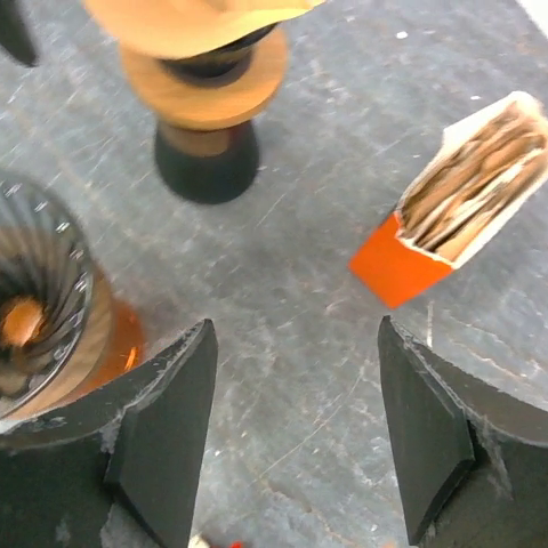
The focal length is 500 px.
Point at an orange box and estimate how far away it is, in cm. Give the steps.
Location: (396, 268)
Endpoints: (369, 287), (541, 106)
Span in pixels = √((541 - 369)² + (287 - 106)²) = 250 px
Physical span ≈ 18.1 cm
Depth = focal length · physical span / span in pixels = 500 · 18.1 / 250 = 36.2 cm
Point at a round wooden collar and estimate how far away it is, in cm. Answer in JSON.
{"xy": [206, 109], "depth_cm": 28.5}
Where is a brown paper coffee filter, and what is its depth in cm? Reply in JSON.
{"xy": [171, 29], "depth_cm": 21.9}
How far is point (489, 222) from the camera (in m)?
0.321
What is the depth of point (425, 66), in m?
0.493
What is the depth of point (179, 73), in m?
0.287
